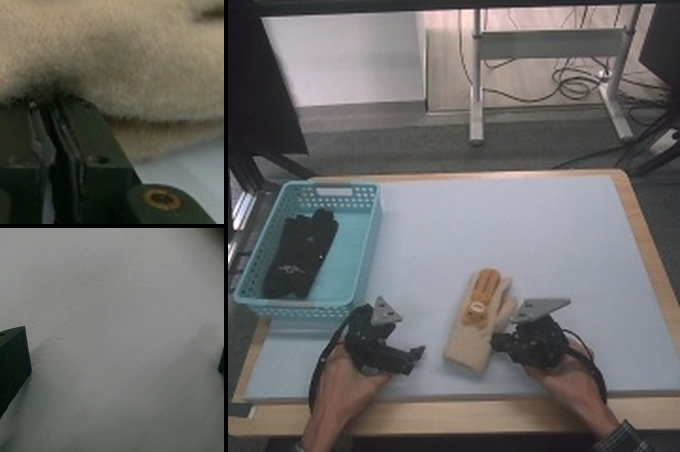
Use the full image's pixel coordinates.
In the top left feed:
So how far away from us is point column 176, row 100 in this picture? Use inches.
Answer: Approx. 3.9 in
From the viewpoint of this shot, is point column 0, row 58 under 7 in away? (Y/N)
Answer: Y
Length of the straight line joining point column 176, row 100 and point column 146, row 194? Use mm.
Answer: Approx. 33 mm
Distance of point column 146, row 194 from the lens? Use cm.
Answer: Approx. 7.1 cm
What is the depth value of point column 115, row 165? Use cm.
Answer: Approx. 7.4 cm
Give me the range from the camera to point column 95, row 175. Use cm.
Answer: Approx. 7.3 cm
